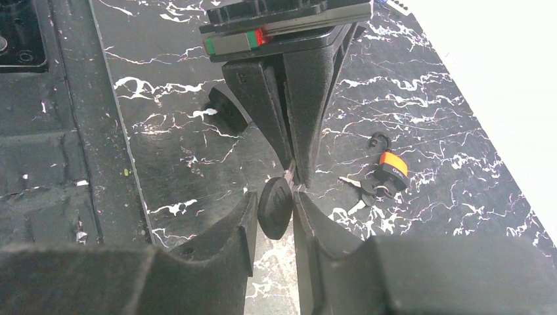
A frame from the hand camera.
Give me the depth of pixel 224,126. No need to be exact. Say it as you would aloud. Thirty-two centimetres
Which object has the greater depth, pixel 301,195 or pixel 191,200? Pixel 191,200
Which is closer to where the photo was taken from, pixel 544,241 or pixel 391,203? Pixel 391,203
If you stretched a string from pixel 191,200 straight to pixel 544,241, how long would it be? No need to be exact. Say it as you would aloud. Sixty-seven centimetres
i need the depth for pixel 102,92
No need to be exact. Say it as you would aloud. Twenty-seven centimetres
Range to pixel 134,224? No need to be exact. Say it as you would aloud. Twenty-four centimetres
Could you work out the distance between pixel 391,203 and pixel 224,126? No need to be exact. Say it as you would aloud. Twenty-five centimetres
